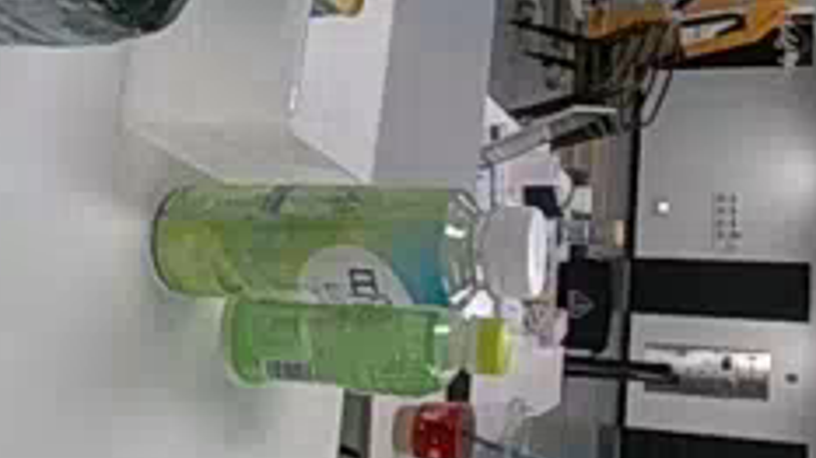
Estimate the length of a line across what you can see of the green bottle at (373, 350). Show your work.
True size ≈ 15.4 cm
Endpoints: (224, 343), (508, 357)
Size in the image = √((508 − 224)² + (357 − 343)²) = 284 px
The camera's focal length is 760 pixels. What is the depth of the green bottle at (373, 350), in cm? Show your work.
Depth = focal length × true size / size in the image = 760 × 15.4 / 284 = 41.2 cm
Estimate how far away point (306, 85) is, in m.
0.494
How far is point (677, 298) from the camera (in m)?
9.463
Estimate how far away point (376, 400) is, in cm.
89.9
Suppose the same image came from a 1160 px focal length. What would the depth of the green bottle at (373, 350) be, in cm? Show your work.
Depth = focal length × true size / size in the image = 1160 × 15.4 / 284 = 62.9 cm
